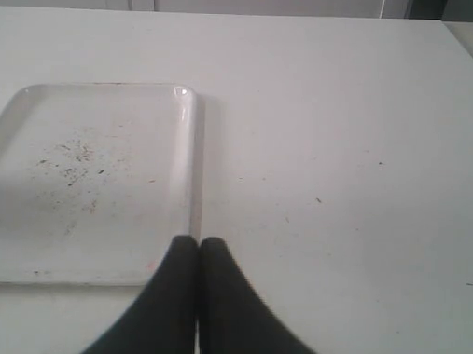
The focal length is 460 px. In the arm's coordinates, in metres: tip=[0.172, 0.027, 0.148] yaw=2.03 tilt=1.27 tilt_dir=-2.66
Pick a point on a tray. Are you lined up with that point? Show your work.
Tray: pixel (72, 193)
Where the gripper would land if lowered straight down: below the image
Gap right in the image ~ -0.109 m
Gap up in the image ~ 0.201 m
Image right, in the arm's axes = (cos(yaw), sin(yaw)) = (cos(2.03), sin(2.03)) = (-0.443, 0.896)
Image up, in the arm's axes = (-sin(yaw), cos(yaw)) = (-0.896, -0.443)
Move = gap right * image right + gap up * image up = -0.109 * (-0.443, 0.896) + 0.201 * (-0.896, -0.443) = (-0.132, -0.187) m
Target = tip + move = (0.172, 0.027) + (-0.132, -0.187) = (0.040, -0.160) m
Distance to move = sqrt((-0.132)**2 + (-0.187)**2) = 0.229 m
Lined up (within 0.02 m)? 0.229 >= 0.02, so no
